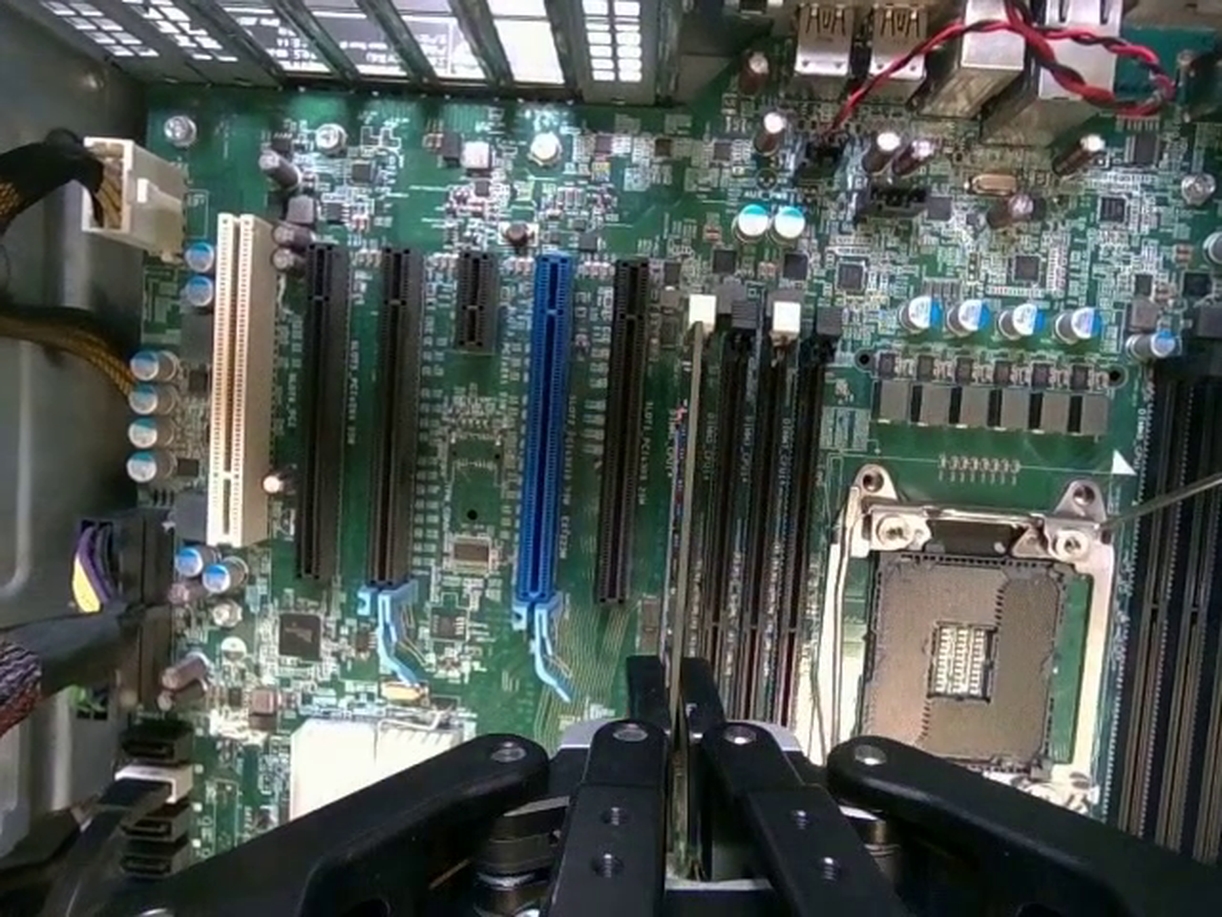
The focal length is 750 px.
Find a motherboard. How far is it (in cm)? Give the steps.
Pixel: (732, 383)
Edge pixels: (132, 472), (1146, 441)
Span in the image = √((1146 - 132)² + (472 - 441)²) = 1014 px
True span ≈ 27.1 cm
Distance from the camera = focal length · true span / span in the image = 750 · 27.1 / 1014 = 20.0 cm
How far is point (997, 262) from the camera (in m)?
0.197
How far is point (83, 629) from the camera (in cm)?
15.0
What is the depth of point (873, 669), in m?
0.203
